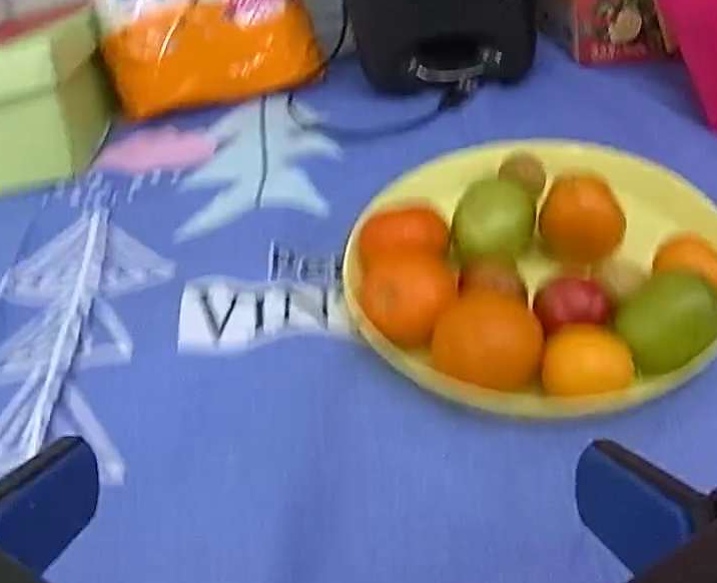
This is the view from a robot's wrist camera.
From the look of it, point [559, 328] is 280 mm from the camera.
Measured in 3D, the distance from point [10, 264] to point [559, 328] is 281 mm.
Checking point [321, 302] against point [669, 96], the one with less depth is point [321, 302].
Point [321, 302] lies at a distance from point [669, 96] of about 278 mm.
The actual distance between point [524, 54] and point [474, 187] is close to 186 mm.
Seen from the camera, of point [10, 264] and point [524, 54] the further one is point [524, 54].
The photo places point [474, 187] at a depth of 332 mm.
